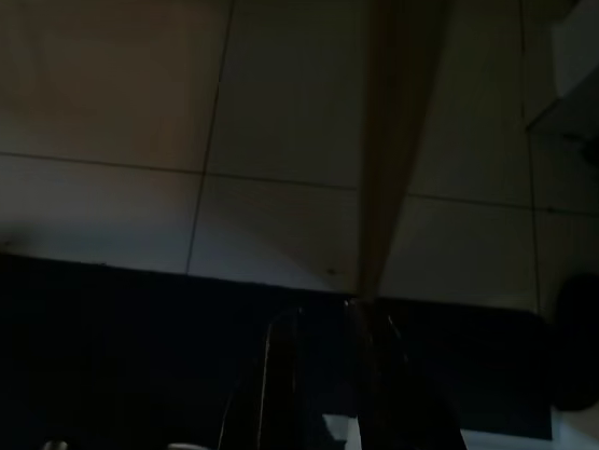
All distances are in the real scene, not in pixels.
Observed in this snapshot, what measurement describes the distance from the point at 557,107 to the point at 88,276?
78.3 centimetres

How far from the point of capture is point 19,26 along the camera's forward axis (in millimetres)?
860

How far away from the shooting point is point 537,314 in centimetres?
65.7

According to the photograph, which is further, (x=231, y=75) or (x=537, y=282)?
(x=231, y=75)

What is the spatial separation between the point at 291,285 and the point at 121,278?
26.7cm

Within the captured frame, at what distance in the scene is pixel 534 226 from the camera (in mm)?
706

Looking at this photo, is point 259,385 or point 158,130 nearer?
point 259,385

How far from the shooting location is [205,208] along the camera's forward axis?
2.342ft

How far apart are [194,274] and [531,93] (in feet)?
2.13

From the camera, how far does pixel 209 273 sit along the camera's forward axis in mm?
678

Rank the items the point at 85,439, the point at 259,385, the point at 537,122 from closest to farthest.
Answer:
the point at 259,385 → the point at 85,439 → the point at 537,122

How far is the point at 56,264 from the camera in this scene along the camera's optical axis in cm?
67.4

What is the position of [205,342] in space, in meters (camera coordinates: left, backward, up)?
(0.141, -0.644, -0.176)

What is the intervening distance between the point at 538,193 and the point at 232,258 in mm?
512

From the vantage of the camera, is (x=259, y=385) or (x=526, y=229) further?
(x=526, y=229)

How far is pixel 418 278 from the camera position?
67.5 centimetres

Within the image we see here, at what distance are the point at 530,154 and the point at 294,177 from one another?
1.321 ft

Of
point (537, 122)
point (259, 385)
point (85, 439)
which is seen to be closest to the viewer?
point (259, 385)

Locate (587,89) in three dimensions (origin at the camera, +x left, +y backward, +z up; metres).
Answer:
(-0.424, -0.651, 0.199)

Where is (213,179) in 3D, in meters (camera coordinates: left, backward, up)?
(0.144, -0.731, 0.076)

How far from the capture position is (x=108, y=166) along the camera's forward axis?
738 mm

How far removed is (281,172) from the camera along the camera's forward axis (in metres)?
0.74

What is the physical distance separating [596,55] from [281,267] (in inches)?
21.11
